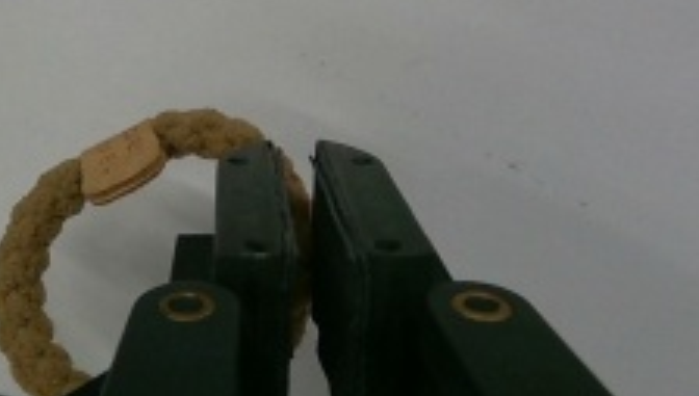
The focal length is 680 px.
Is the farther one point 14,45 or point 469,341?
point 14,45

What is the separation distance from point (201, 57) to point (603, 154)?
0.296 feet

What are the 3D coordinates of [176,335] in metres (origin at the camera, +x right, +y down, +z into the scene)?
(-0.017, 0.013, 0.065)

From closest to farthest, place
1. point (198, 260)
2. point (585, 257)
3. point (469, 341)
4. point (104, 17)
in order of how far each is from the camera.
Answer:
point (469, 341) → point (198, 260) → point (585, 257) → point (104, 17)

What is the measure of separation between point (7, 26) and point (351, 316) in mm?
132

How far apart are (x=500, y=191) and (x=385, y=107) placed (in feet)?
0.099

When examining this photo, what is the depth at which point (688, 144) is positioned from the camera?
152 millimetres

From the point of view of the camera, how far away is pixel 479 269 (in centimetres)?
13.8

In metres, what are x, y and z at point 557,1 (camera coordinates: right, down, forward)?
(0.048, -0.047, 0.167)

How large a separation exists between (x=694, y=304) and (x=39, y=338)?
11.5cm

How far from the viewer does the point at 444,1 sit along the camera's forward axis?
0.544ft

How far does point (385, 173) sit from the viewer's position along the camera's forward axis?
0.095m

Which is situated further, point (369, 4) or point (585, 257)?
point (369, 4)

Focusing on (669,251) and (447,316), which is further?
(669,251)

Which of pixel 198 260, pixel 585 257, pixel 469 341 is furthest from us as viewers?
pixel 585 257

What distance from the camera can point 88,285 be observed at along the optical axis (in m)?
0.133

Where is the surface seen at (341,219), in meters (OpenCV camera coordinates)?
(-0.001, 0.003, 0.084)

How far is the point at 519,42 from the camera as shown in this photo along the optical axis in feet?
0.530

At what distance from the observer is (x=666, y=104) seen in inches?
6.13

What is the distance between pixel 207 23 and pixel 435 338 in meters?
0.116

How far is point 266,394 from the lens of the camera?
0.251 feet

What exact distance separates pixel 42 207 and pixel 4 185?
6.1 cm

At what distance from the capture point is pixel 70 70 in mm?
154
